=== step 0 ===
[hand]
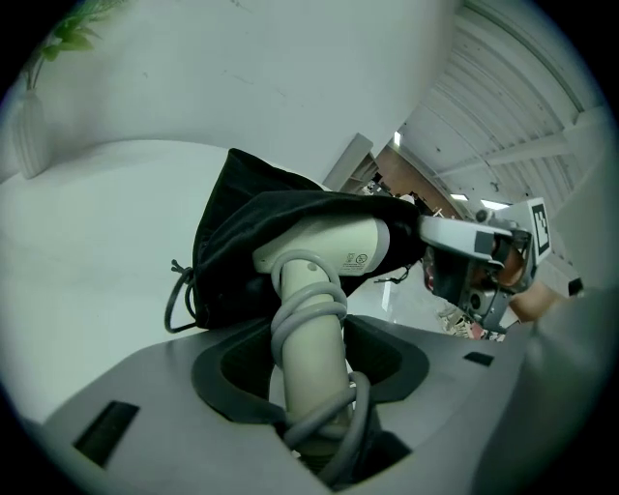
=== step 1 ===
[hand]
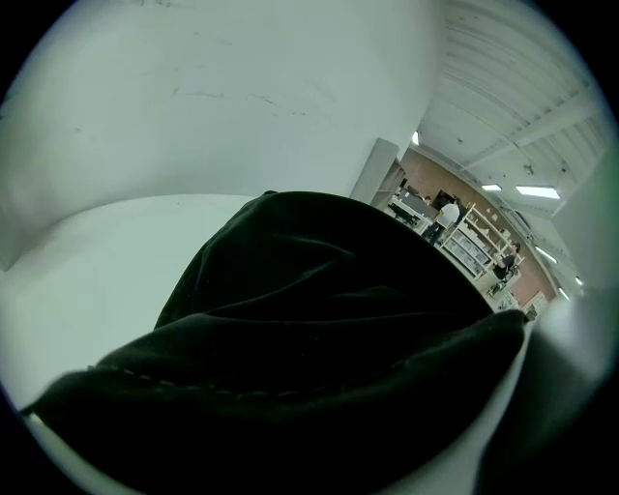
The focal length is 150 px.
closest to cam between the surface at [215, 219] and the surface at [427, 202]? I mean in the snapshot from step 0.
surface at [215, 219]
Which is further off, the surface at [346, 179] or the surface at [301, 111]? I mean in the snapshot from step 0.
surface at [346, 179]
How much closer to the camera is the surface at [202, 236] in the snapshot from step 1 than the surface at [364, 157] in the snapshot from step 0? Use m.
0.692
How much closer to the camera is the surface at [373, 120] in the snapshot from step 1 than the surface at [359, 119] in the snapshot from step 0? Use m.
0.154
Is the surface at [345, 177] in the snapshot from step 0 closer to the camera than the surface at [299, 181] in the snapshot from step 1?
no
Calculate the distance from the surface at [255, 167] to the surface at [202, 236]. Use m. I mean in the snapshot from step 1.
0.251
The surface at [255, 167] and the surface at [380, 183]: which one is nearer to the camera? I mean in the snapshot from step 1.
surface at [255, 167]
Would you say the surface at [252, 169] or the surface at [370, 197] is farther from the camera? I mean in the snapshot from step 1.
surface at [370, 197]
